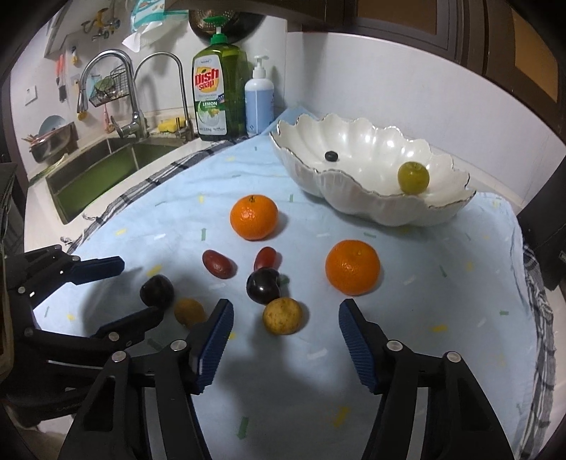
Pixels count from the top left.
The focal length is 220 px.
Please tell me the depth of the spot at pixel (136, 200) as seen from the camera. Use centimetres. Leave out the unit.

25.1

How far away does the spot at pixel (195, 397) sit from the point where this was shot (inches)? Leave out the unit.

4.1

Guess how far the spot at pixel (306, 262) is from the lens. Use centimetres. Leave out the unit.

19.1

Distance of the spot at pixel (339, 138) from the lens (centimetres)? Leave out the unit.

35.2

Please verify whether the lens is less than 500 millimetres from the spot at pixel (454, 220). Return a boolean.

True

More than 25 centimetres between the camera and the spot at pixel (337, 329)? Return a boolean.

False

